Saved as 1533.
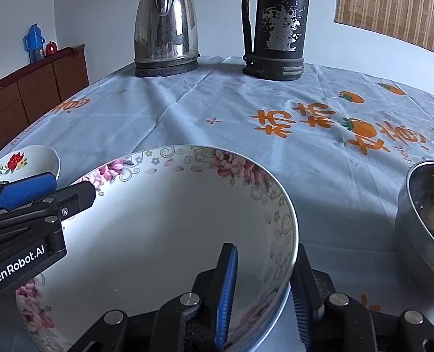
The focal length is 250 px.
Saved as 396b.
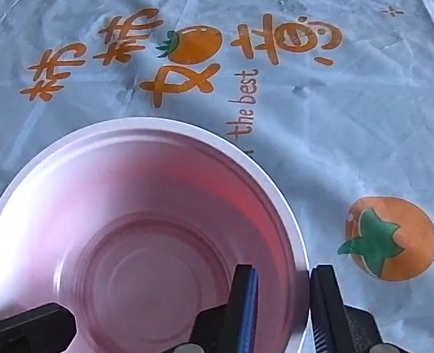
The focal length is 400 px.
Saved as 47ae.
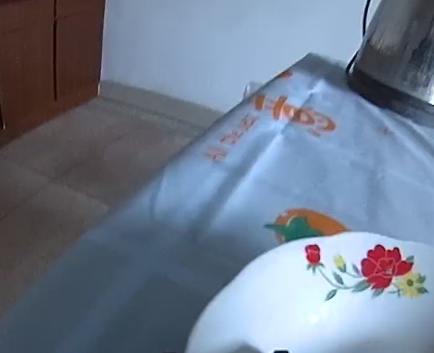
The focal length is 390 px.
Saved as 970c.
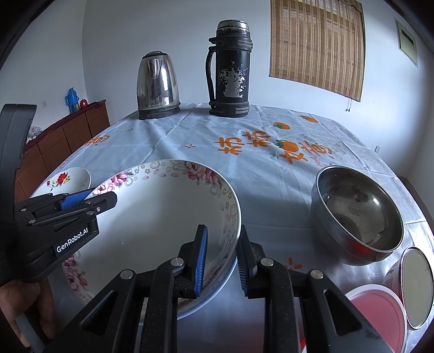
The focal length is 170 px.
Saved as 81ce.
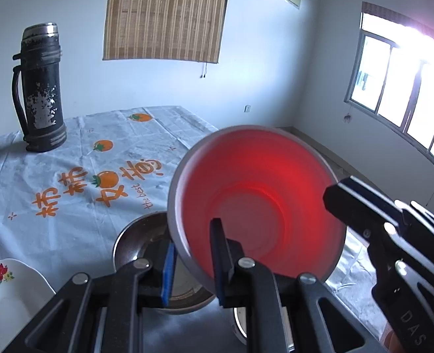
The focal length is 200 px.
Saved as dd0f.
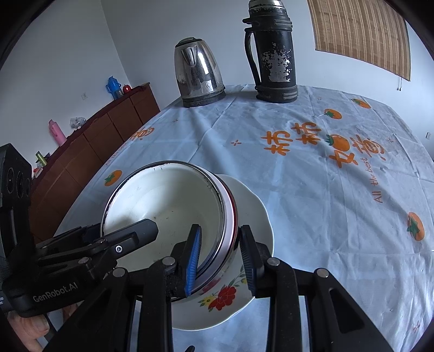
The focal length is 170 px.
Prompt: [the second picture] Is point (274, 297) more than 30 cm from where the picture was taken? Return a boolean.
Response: False

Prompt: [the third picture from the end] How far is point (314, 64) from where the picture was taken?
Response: Estimated at 117.7 cm.

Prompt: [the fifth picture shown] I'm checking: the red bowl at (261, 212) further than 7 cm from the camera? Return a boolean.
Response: True

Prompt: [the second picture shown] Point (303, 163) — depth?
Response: The depth is 23.4 cm.

